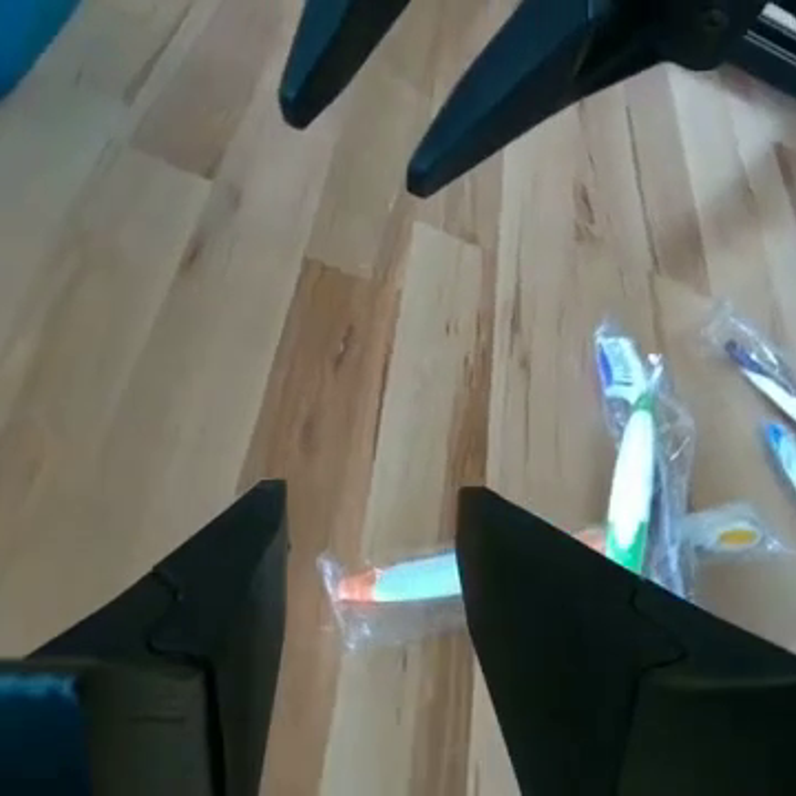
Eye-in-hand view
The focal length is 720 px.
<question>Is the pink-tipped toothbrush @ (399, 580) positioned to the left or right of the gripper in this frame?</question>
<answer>right</answer>
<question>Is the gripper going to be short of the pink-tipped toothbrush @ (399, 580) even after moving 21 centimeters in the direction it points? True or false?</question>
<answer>false</answer>
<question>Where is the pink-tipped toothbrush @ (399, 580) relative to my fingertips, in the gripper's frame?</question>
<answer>1.9 centimeters right, 7.9 centimeters down and 10.5 centimeters forward</answer>
